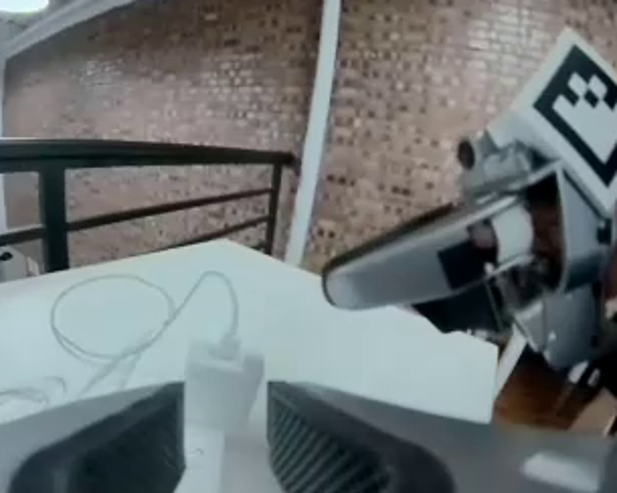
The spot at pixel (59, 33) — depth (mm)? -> 2315 mm
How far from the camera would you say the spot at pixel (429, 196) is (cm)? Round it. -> 173 cm
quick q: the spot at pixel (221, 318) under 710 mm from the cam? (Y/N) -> Y
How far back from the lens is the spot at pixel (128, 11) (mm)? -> 2000 mm
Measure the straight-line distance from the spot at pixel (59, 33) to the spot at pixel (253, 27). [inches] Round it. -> 109 in
